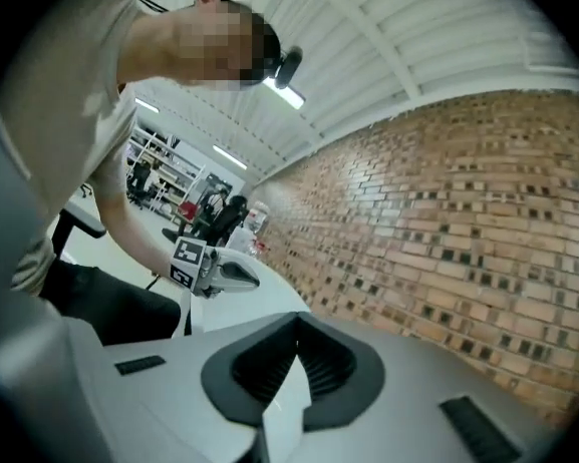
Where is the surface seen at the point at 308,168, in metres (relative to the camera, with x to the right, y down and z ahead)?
(0.274, -0.918, 2.118)

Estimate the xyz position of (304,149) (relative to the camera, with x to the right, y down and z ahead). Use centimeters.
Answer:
(29.6, -166.0, 286.3)

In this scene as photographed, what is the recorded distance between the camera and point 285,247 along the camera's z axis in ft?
4.941

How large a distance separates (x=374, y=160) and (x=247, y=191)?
15.428 ft

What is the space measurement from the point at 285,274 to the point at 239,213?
88.3 cm

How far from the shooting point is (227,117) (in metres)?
3.105

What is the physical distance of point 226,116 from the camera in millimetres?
3065

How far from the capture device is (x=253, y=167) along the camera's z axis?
480.9cm

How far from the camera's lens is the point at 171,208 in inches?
156.22

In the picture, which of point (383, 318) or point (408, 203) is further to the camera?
point (408, 203)

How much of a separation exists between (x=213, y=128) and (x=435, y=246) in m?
5.341

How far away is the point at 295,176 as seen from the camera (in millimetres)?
2425

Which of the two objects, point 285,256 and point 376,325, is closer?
point 376,325

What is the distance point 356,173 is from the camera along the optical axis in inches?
45.96

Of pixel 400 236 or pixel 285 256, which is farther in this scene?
pixel 285 256

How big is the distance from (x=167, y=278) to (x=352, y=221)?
977 millimetres

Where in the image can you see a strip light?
(291, 96)

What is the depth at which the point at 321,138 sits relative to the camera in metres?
2.537
